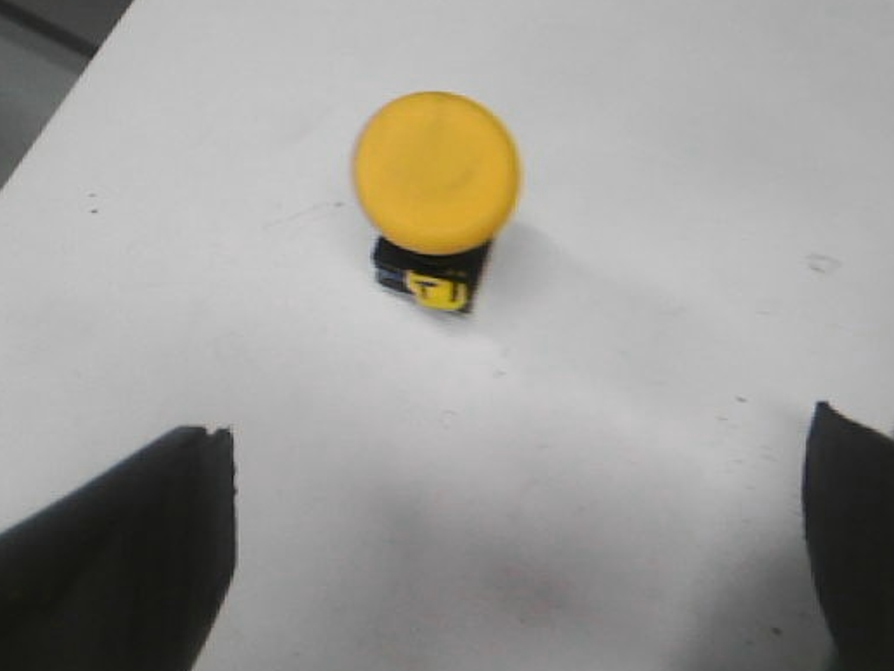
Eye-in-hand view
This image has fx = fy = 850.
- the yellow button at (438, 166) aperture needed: 1.4 in
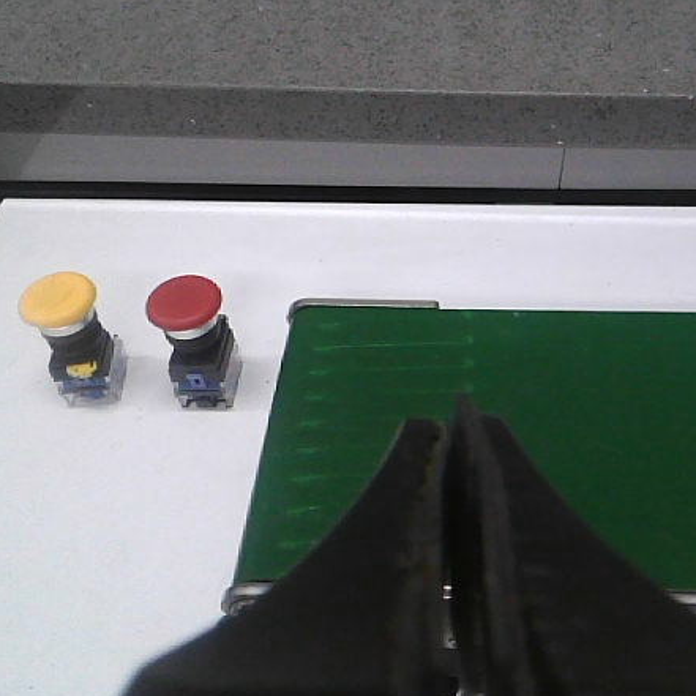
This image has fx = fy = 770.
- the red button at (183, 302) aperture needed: 1.5 in
